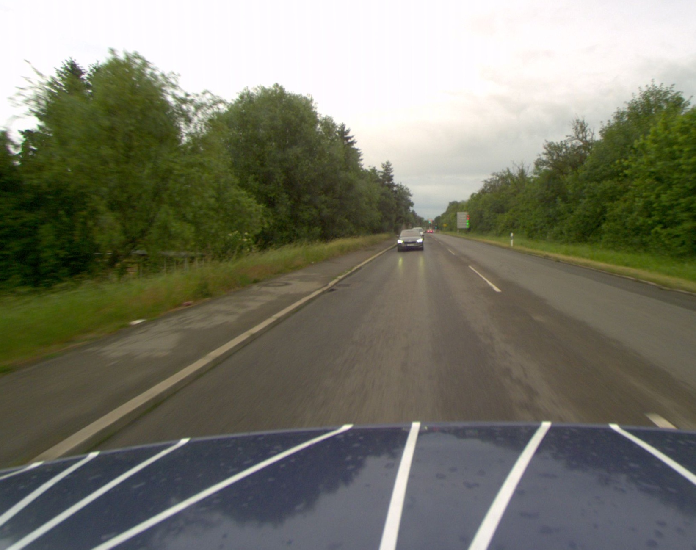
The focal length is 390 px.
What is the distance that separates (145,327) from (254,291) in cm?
354

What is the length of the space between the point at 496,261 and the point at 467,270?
16.0ft

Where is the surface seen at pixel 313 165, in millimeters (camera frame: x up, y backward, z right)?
(6888, -24393, -2043)

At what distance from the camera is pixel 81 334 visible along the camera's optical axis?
21.2ft

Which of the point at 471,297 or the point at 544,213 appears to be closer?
the point at 471,297

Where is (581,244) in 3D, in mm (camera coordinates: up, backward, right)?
(1815, -21878, 14618)

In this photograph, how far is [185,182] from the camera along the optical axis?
1063 centimetres

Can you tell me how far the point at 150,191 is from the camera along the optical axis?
1125 cm

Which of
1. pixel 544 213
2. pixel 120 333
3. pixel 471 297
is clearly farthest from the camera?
pixel 544 213

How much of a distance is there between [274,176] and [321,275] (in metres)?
14.4

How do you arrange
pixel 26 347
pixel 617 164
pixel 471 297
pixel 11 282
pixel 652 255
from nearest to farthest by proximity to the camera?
1. pixel 26 347
2. pixel 471 297
3. pixel 11 282
4. pixel 652 255
5. pixel 617 164

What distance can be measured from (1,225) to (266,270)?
6480 mm

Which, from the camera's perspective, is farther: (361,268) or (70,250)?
(361,268)

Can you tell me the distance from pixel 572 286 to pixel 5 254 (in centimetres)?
1449

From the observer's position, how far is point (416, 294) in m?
9.74

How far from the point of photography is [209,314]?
798 cm

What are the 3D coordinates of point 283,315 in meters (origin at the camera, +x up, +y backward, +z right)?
(-0.73, -7.84, -1.16)

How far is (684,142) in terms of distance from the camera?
37.6 feet

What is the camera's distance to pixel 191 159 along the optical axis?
1171 cm

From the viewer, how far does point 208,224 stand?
11679 mm

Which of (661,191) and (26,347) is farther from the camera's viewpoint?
(661,191)

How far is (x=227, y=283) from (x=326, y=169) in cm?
1642

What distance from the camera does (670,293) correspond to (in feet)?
27.7
